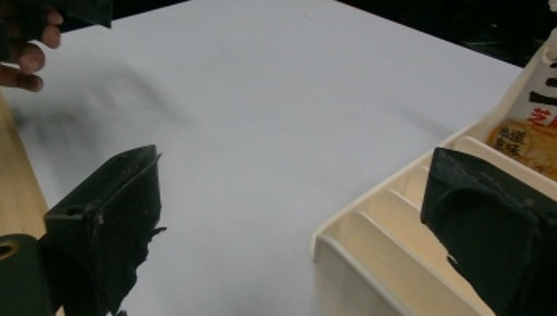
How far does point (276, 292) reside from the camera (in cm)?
21.4

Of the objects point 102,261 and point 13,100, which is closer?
point 102,261

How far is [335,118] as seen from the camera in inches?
13.58

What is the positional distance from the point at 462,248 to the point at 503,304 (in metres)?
0.014

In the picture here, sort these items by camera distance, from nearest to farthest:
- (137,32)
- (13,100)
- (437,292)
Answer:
(437,292), (13,100), (137,32)

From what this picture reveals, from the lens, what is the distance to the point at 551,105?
193 mm

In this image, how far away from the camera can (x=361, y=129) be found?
1.092 feet

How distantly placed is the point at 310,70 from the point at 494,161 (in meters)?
0.245

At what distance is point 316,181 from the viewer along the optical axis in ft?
0.927

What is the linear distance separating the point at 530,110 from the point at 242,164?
19.9 cm

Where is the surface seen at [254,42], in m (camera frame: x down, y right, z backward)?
(-0.159, -0.033, -0.469)

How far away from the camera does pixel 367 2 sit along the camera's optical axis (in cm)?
145.6

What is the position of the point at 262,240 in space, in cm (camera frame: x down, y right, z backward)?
(5.7, -1.2, -24.1)

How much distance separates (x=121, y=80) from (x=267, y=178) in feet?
0.771

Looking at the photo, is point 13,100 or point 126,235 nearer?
point 126,235

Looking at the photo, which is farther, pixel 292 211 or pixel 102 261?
pixel 292 211

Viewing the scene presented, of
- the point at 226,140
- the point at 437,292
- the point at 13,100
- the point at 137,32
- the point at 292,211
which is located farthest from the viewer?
the point at 137,32

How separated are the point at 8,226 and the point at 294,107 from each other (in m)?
0.265

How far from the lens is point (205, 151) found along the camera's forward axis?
30.7cm

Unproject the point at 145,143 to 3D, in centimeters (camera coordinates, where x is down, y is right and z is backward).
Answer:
(-1.3, -12.4, -31.2)

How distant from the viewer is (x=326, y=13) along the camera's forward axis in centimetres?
54.5

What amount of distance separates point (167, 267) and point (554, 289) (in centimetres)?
20.5

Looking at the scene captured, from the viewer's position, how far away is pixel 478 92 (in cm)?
38.2
